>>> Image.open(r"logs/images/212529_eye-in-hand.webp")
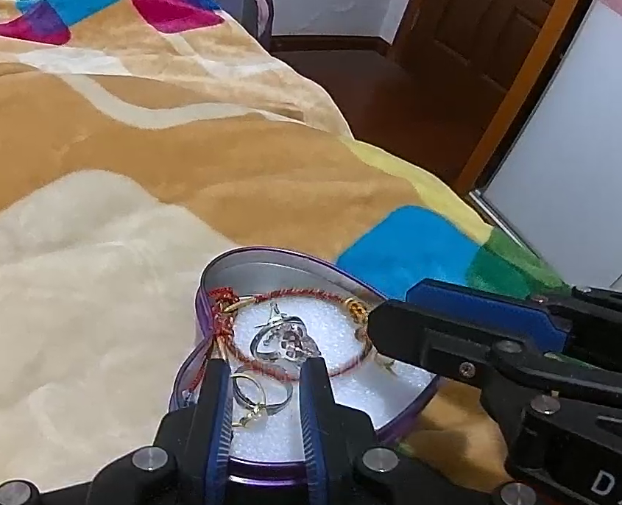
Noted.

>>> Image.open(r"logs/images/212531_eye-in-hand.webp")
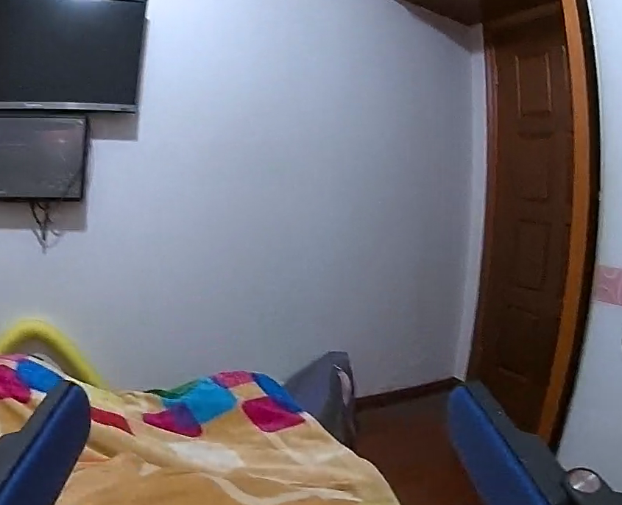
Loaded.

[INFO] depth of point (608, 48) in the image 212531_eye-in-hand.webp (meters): 1.02
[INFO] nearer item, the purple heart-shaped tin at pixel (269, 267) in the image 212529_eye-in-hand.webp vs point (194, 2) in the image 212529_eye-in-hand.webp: purple heart-shaped tin at pixel (269, 267) in the image 212529_eye-in-hand.webp
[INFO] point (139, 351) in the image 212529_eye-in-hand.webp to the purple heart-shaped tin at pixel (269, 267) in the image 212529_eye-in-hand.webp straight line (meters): 0.06
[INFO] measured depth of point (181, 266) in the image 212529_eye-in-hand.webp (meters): 0.21
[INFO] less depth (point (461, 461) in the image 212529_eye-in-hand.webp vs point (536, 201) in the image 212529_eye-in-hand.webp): point (461, 461) in the image 212529_eye-in-hand.webp
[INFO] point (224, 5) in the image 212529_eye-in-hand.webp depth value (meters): 1.27
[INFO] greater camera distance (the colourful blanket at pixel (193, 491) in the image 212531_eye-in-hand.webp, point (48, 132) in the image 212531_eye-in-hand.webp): point (48, 132) in the image 212531_eye-in-hand.webp
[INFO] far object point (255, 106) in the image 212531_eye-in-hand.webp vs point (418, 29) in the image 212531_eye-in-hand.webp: point (418, 29) in the image 212531_eye-in-hand.webp
